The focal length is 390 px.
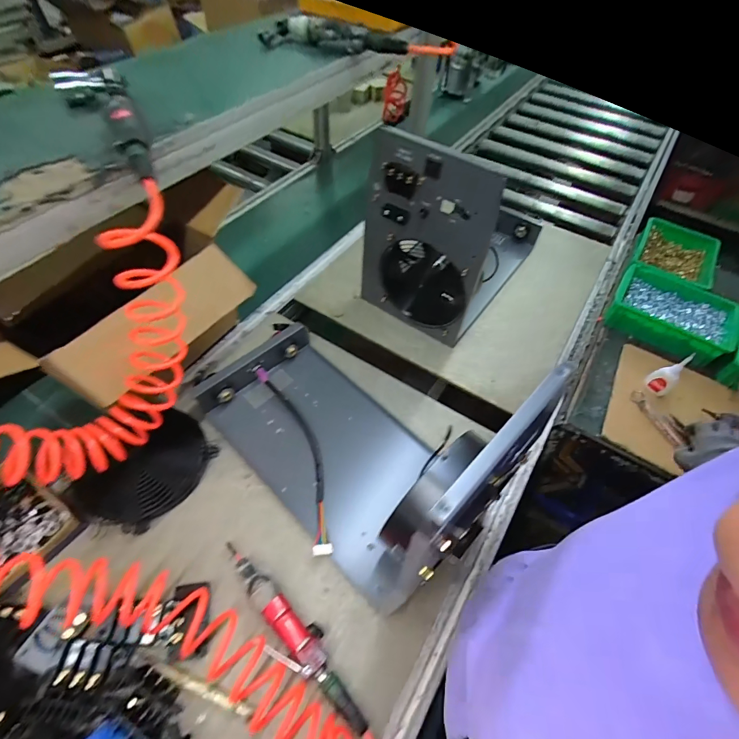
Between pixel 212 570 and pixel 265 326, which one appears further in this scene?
pixel 265 326

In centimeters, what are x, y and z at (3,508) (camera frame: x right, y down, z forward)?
(-58.6, 22.2, 59.9)

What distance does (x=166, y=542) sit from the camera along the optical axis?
22.94 inches

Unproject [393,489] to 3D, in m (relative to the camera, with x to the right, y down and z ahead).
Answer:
(0.040, 0.212, 0.675)

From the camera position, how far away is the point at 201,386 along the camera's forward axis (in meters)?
0.71

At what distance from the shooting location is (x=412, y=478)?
68.2cm

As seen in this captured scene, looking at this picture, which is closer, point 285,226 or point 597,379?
point 597,379

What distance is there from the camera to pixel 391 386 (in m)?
0.80

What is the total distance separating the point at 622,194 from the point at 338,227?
90.7 centimetres

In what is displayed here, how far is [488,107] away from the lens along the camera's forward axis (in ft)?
4.71

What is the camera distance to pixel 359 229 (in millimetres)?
989

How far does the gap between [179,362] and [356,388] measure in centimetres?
33.8

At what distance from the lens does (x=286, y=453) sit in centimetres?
70.2

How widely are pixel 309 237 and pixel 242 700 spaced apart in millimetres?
1193

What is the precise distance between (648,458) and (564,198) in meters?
0.88

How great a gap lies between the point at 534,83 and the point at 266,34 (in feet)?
3.83

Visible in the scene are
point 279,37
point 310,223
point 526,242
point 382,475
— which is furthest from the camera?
point 310,223

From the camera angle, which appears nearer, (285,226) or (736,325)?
(736,325)

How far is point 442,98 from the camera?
137.1cm

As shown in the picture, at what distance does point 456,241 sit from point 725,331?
2.114 ft

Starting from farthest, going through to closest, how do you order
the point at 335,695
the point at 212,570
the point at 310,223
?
the point at 310,223 > the point at 212,570 > the point at 335,695

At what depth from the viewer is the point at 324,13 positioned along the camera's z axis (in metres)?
0.76

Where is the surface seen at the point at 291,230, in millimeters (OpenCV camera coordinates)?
(-255, -444, 1276)
